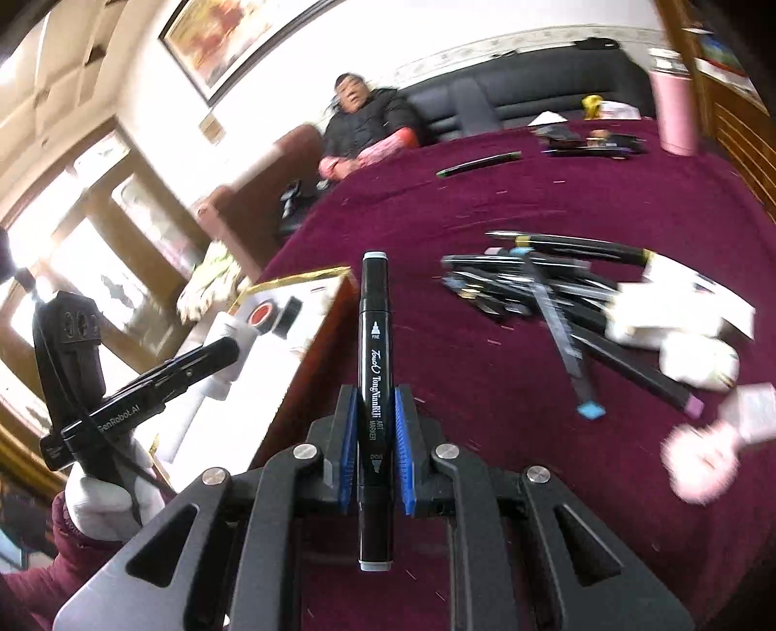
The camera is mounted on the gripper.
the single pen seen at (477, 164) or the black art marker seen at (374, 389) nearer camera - The black art marker
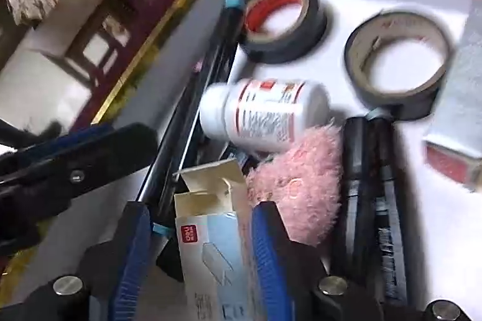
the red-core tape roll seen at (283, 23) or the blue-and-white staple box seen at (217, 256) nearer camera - The blue-and-white staple box
